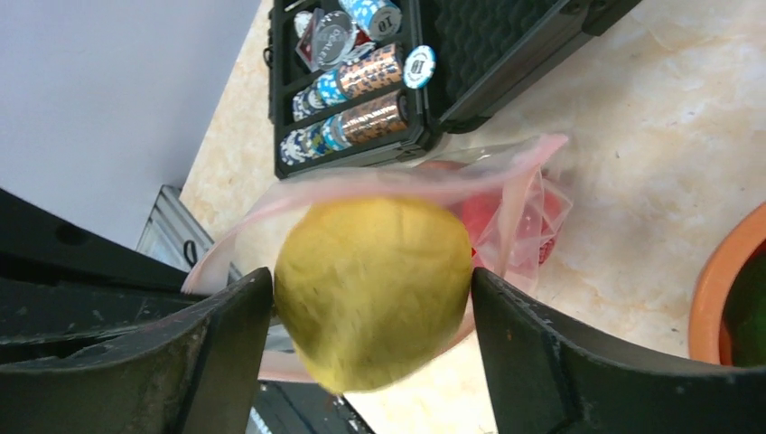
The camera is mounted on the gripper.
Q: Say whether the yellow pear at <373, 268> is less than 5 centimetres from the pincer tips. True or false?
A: True
